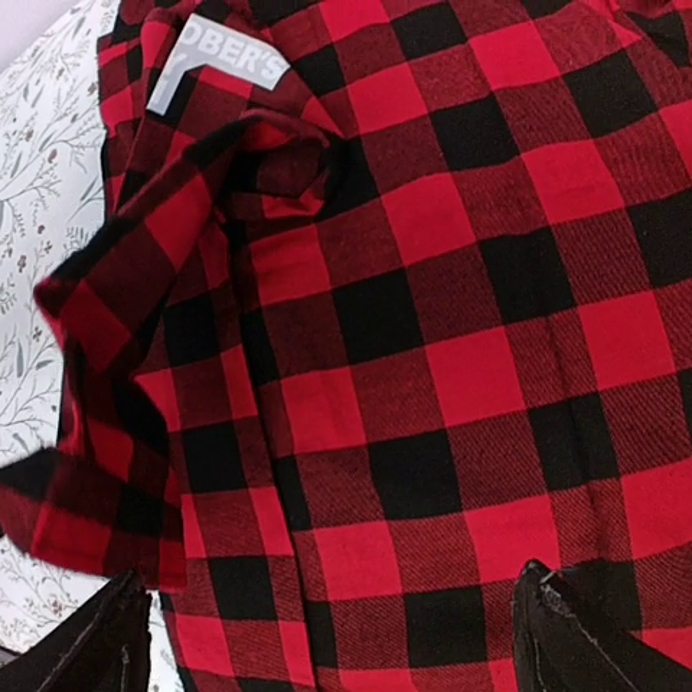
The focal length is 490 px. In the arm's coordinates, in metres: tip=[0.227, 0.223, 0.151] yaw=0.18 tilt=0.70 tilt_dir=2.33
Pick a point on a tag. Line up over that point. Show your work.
Tag: at (229, 51)
Where the gripper would land: (454, 486)
Error right in the image ~ -0.110 m
Error up in the image ~ 0.257 m
Image right, in the arm's axes = (cos(yaw), sin(yaw)) = (cos(0.18), sin(0.18)) = (0.984, 0.179)
Image up, in the arm's axes = (-sin(yaw), cos(yaw)) = (-0.179, 0.984)
Move = error right * image right + error up * image up = -0.110 * (0.984, 0.179) + 0.257 * (-0.179, 0.984) = (-0.154, 0.233) m
Target = tip + move = (0.227, 0.223) + (-0.154, 0.233) = (0.073, 0.456) m
Distance to move = sqrt((-0.154)**2 + 0.233**2) = 0.279 m
Already lined up (within 0.02 m)? 0.279 >= 0.02, so no
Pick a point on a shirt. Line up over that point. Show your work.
Shirt: at (415, 320)
Where the gripper would land: (454, 486)
Error right in the image ~ -0.016 m
Error up in the image ~ 0.079 m
Image right, in the arm's axes = (cos(yaw), sin(yaw)) = (cos(0.18), sin(0.18)) = (0.984, 0.179)
Image up, in the arm's axes = (-sin(yaw), cos(yaw)) = (-0.179, 0.984)
Move = error right * image right + error up * image up = -0.016 * (0.984, 0.179) + 0.079 * (-0.179, 0.984) = (-0.030, 0.075) m
Target = tip + move = (0.227, 0.223) + (-0.030, 0.075) = (0.197, 0.298) m
Distance to move = sqrt((-0.030)**2 + 0.075**2) = 0.081 m
Already lined up (within 0.02 m)? 0.081 >= 0.02, so no
